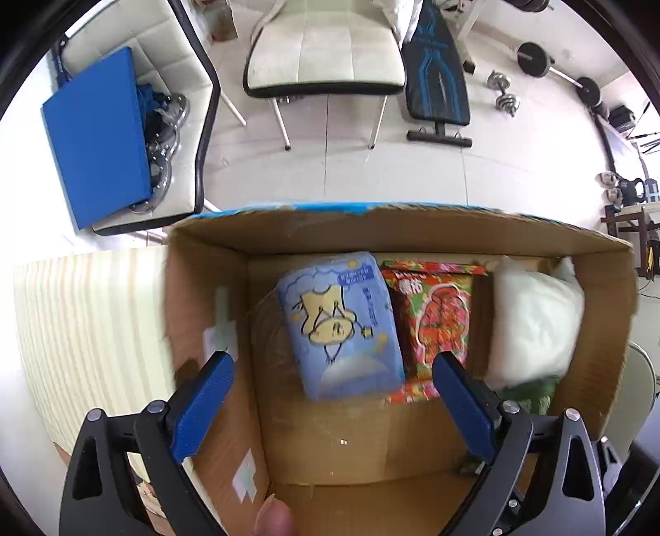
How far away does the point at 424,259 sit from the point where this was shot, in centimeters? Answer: 18.4
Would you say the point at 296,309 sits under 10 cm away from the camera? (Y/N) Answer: N.
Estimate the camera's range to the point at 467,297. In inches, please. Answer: 6.7
